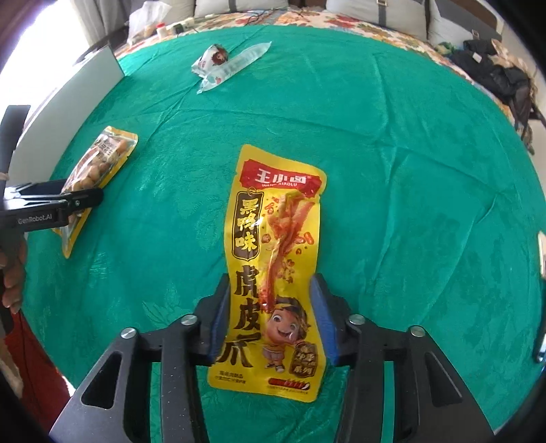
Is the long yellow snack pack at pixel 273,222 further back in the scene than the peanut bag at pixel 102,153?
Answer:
No
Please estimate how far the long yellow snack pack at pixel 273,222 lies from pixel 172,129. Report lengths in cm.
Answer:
My estimate is 16.2 cm.
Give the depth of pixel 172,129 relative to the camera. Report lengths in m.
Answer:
The depth is 0.192 m.
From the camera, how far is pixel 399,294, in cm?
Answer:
That's 11.8 cm.
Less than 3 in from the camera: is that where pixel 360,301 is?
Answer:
No
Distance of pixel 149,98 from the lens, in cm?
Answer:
Maybe 22.9 cm.
